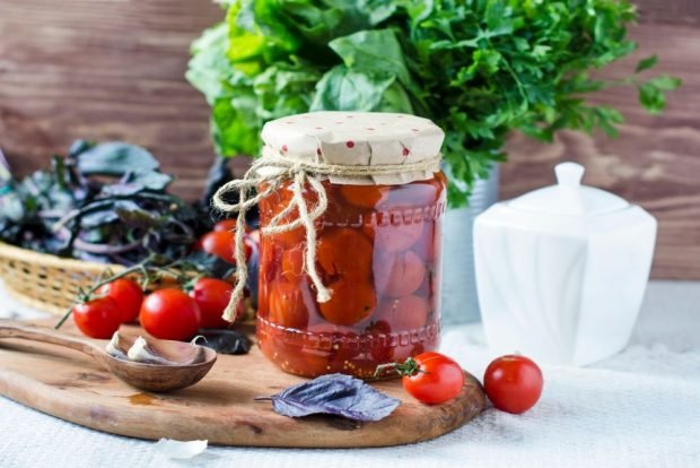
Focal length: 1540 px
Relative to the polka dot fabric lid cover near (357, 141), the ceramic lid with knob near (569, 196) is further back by 5.3 inches.
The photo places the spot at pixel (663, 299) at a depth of 43.2 inches.
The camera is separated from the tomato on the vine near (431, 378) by 31.2 inches.
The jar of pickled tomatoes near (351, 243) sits 31.6 inches from the camera.
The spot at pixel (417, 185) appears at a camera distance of 31.9 inches.
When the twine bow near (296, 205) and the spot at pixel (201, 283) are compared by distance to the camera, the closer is the twine bow near (296, 205).
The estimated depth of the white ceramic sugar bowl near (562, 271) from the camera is 35.4 inches.
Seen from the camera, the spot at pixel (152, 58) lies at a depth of 44.9 inches.
